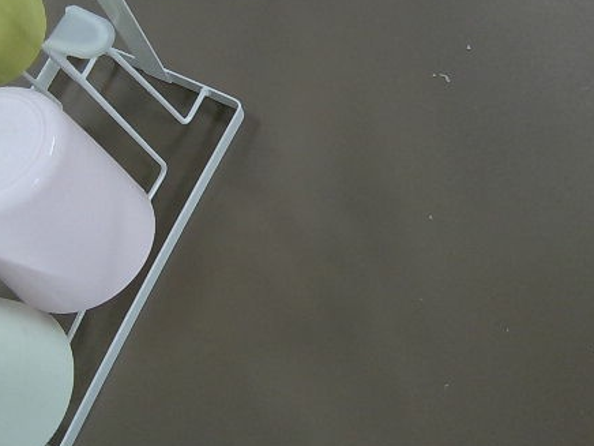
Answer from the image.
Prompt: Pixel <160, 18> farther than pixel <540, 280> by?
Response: around 2.4 inches

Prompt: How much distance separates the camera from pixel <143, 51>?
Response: around 14.7 inches

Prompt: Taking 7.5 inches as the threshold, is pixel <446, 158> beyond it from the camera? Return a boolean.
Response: true

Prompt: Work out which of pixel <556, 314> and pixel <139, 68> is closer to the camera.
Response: pixel <556, 314>

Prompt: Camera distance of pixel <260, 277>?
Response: around 14.7 inches

